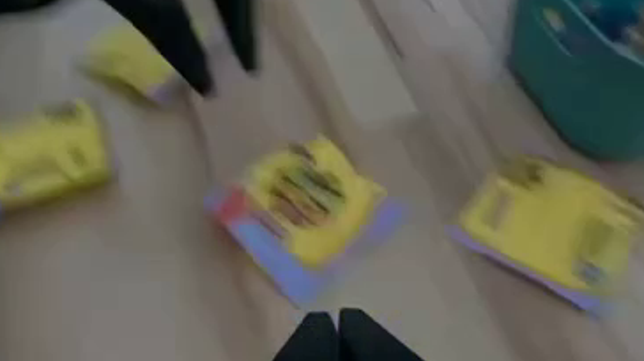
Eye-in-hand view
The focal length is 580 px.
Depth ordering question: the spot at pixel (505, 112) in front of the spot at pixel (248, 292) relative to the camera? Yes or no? no
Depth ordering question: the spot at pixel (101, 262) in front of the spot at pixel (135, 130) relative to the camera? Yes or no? yes
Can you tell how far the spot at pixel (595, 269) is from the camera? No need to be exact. 12 inches
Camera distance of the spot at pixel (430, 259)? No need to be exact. 12 inches
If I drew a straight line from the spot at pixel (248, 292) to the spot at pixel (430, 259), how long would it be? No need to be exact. 4 inches
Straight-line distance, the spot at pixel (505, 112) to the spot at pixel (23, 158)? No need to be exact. 12 inches
